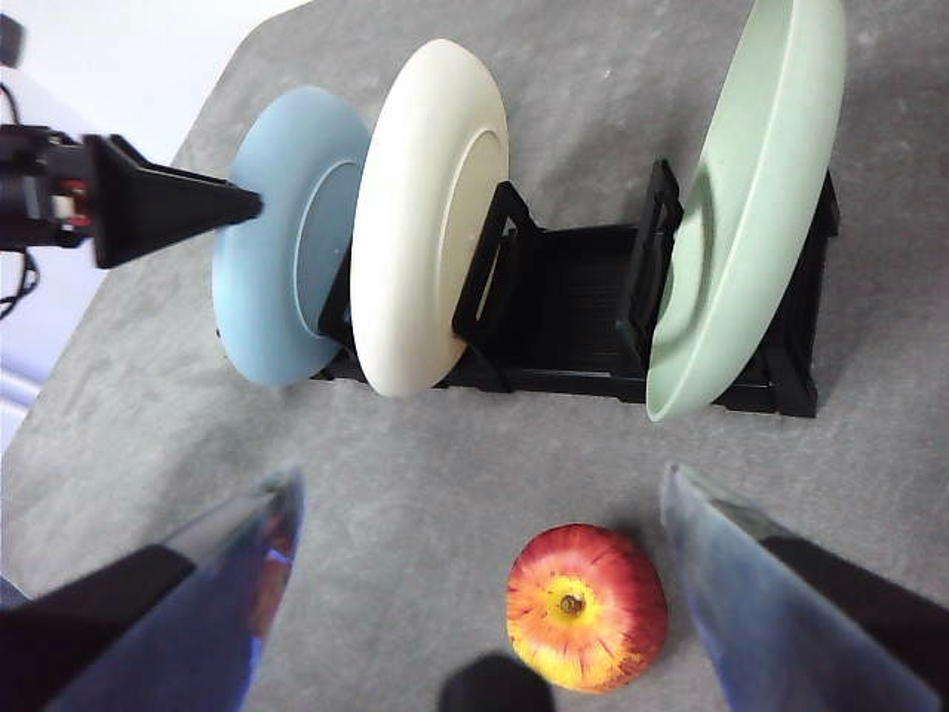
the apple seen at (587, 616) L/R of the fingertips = right
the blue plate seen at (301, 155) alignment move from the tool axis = left: 4 inches, then up: 1 inch
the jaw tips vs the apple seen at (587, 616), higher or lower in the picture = higher
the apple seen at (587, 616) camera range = 11 inches
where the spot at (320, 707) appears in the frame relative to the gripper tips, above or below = below
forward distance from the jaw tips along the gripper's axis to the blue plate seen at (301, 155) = 12 inches
